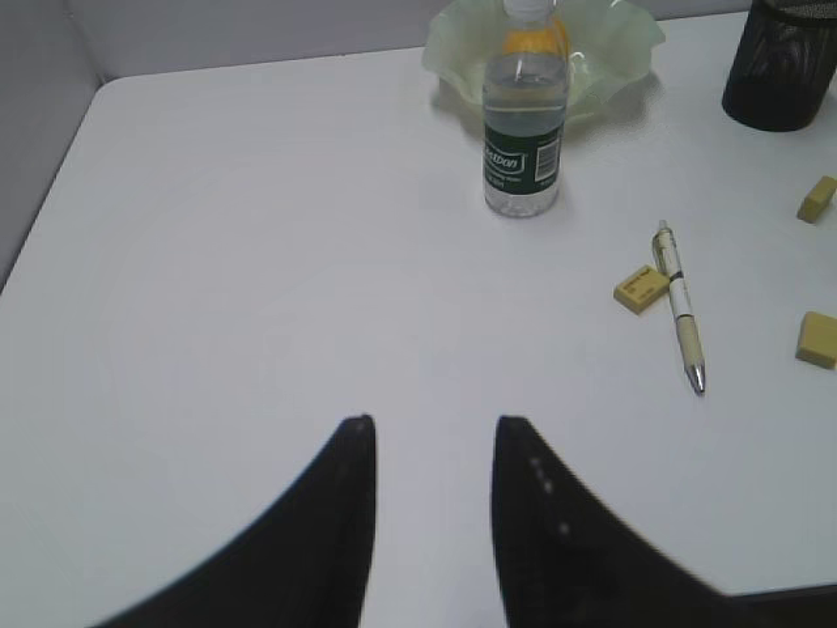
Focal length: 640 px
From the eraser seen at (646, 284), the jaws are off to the left as seen in the photo.
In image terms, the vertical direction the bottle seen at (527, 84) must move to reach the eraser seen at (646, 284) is down.
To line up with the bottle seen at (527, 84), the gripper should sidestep right.
